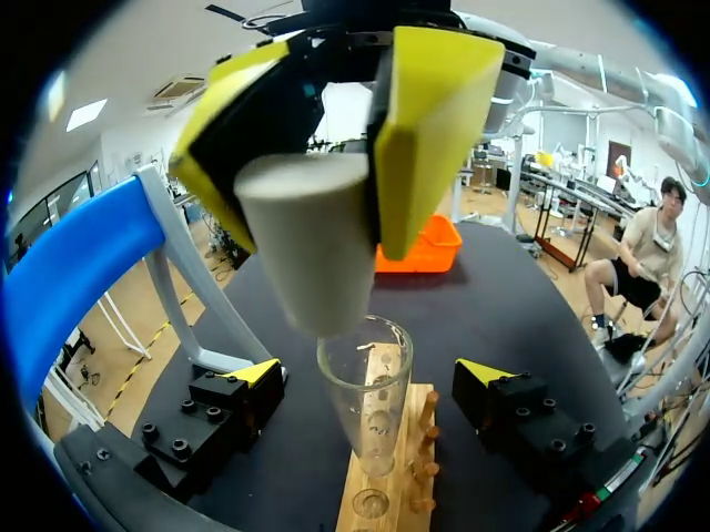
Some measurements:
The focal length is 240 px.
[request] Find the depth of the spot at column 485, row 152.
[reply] About 3.530 metres from the camera.
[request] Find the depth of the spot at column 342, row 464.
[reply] About 0.174 metres from the camera.
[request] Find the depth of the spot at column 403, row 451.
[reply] About 0.174 metres from the camera.
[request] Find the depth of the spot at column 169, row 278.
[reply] About 0.196 metres from the camera.
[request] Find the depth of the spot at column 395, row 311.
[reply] About 0.355 metres from the camera.
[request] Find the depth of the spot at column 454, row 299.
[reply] About 0.368 metres from the camera.
